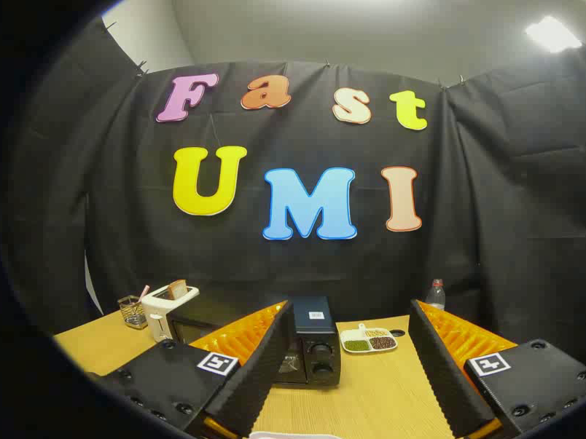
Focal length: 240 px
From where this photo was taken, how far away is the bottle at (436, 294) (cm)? 52.2 cm
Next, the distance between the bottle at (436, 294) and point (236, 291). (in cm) 68.3 cm
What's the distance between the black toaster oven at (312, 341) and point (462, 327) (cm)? 33.2 cm
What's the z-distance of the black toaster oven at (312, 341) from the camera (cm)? 35.9 cm
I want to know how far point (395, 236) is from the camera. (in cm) 86.8 cm
